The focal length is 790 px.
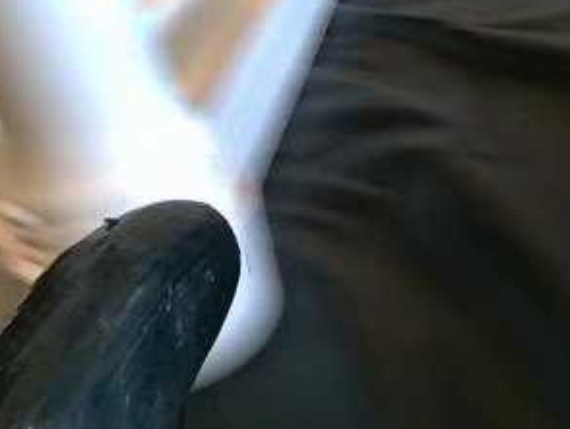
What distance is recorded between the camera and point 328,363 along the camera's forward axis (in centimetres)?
17.5

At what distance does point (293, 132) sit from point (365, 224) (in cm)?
7.4

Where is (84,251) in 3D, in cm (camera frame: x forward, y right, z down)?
(8.3, -2.0, 0.3)

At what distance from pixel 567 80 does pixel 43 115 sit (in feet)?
0.66

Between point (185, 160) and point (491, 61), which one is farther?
point (491, 61)

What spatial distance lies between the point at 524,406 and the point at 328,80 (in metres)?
0.20

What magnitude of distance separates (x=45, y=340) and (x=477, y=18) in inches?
12.93

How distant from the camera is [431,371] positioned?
165 mm

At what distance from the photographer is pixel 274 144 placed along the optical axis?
0.894ft

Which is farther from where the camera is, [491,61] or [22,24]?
[491,61]

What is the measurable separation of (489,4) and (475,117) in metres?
0.13

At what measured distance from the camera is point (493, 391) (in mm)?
157

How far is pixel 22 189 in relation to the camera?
161mm

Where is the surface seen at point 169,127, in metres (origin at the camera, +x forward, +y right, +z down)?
(0.162, -0.023, -0.018)

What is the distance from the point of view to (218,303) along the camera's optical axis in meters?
0.10

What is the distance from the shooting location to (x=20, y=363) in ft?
0.22

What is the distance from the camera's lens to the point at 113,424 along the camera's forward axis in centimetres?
7.2

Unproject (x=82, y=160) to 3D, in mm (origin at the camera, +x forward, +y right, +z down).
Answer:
(155, -38, -11)

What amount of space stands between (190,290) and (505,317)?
4.21 inches

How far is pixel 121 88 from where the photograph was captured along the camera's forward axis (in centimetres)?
15.3
